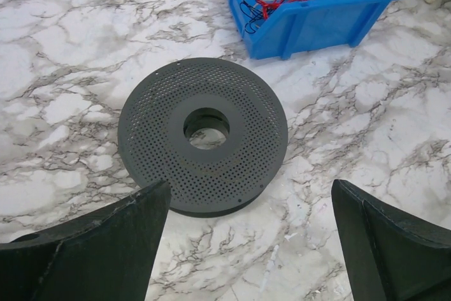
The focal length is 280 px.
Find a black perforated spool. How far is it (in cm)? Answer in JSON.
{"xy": [202, 92], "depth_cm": 34.3}
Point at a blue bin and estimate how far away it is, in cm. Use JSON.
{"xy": [325, 22], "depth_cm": 41.4}
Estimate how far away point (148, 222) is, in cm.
11.8
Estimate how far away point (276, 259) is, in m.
0.357
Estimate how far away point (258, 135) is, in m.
0.338
